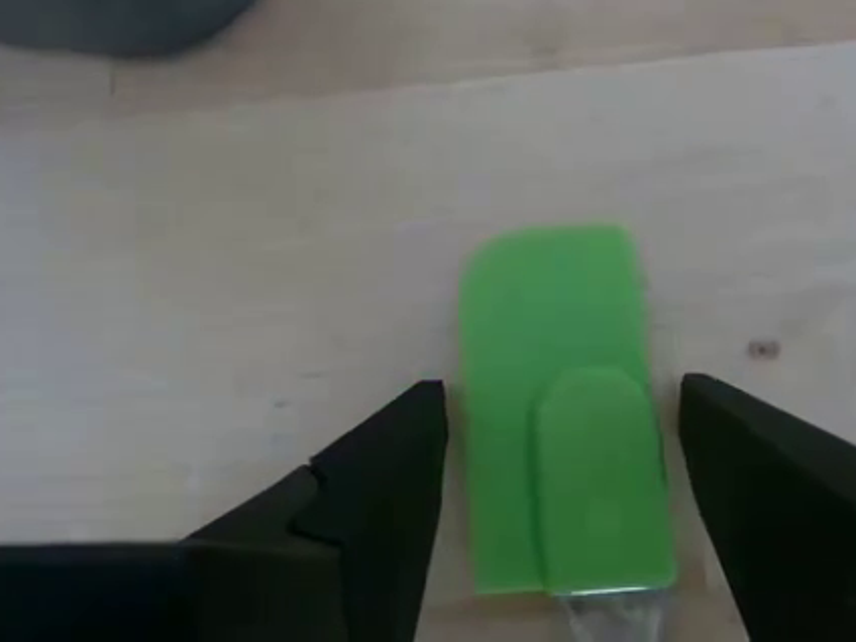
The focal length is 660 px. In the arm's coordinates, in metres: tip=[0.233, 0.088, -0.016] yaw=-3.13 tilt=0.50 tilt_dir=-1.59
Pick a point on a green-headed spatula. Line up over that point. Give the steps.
Green-headed spatula: pixel (556, 418)
Where the gripper would land: (556, 400)
Gap right in the picture ~ -0.001 m
Gap up in the picture ~ -0.003 m
Picture right, in the arm's axes = (cos(yaw), sin(yaw)) = (cos(-3.13), sin(-3.13)) = (-1.000, -0.012)
Picture up, in the arm's axes = (-sin(yaw), cos(yaw)) = (0.012, -1.000)
Move = gap right * picture right + gap up * picture up = -0.001 * (-1.000, -0.012) + (-0.003) * (0.012, -1.000) = (0.001, 0.003) m
Target = tip + move = (0.233, 0.088) + (0.001, 0.003) = (0.234, 0.091) m
Length of the move = sqrt(0.001**2 + 0.003**2) = 0.003 m
Lined up before moving (within 0.02 m)? 0.003 < 0.02, so yes
